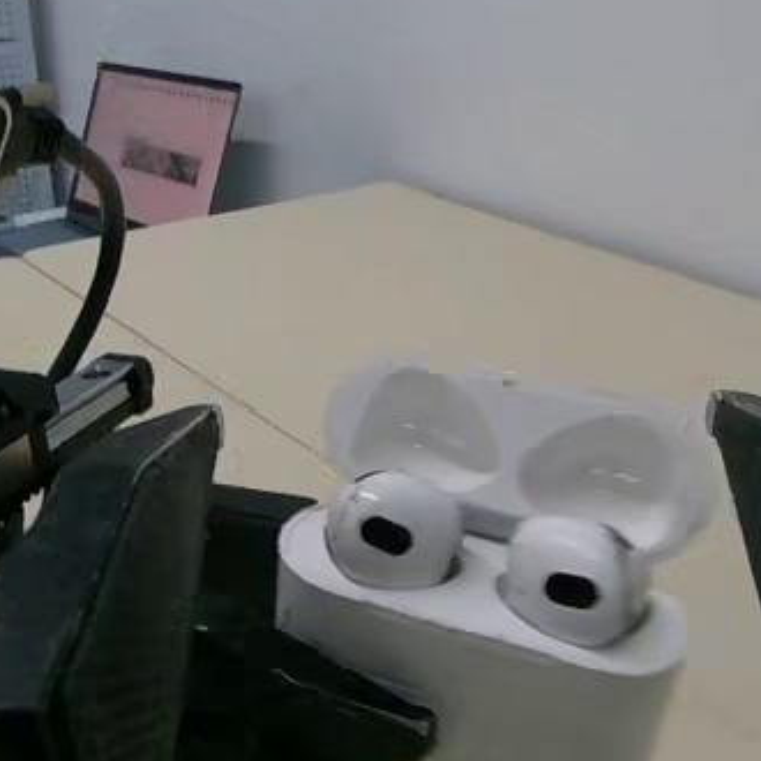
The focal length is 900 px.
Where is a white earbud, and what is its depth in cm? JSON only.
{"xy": [395, 531], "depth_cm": 11.7}
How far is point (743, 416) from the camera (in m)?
0.097
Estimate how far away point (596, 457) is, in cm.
11.9
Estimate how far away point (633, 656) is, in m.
0.108
